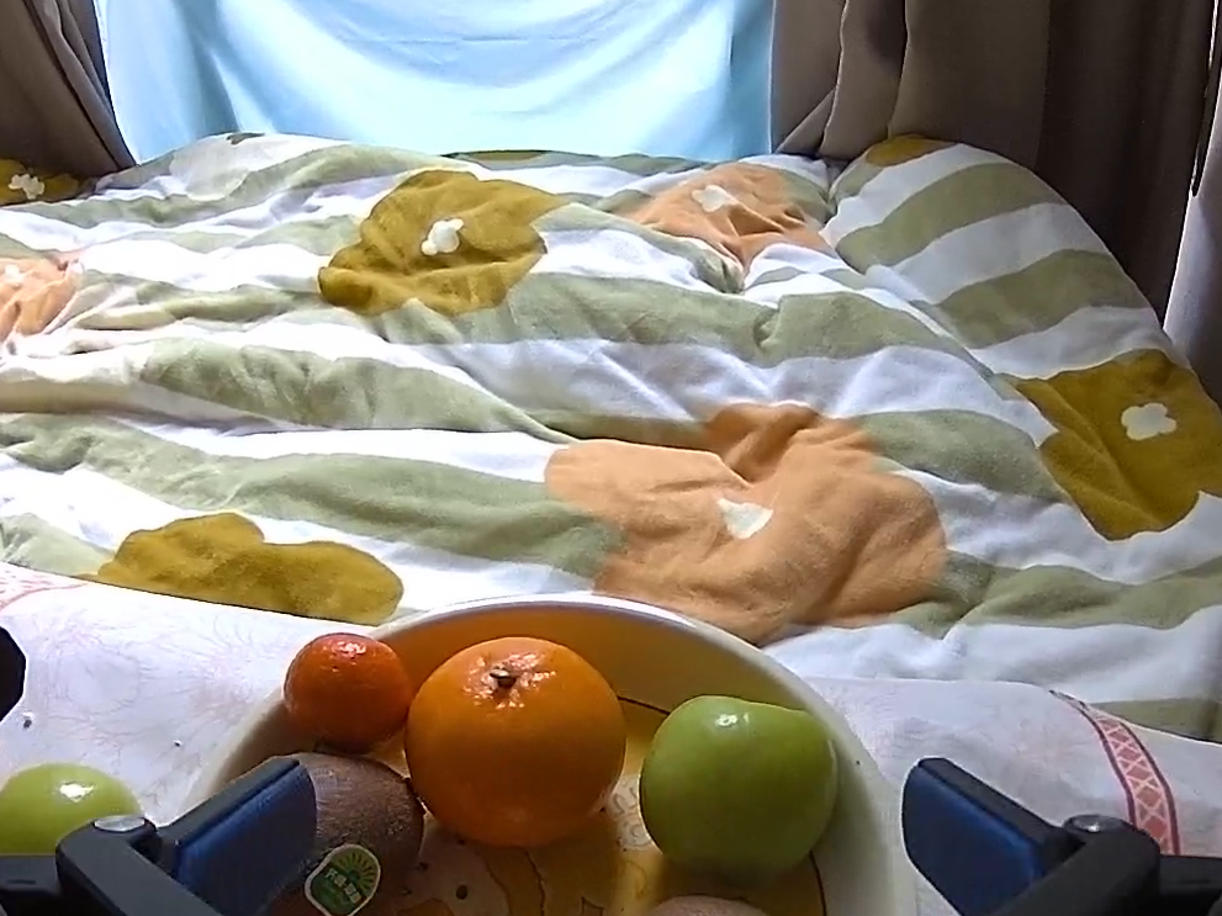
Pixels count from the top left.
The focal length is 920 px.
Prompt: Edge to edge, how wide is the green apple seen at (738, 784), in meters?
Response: ~0.053 meters.

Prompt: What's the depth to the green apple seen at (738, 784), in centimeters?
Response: ~23.0 centimeters.

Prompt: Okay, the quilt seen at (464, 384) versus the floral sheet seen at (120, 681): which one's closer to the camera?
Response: The floral sheet.

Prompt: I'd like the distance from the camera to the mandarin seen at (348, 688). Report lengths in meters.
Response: ~0.254 meters.

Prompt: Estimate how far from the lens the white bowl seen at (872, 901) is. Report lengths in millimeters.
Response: ~223 millimeters.

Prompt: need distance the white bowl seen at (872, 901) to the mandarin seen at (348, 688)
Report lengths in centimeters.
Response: ~15.6 centimeters.

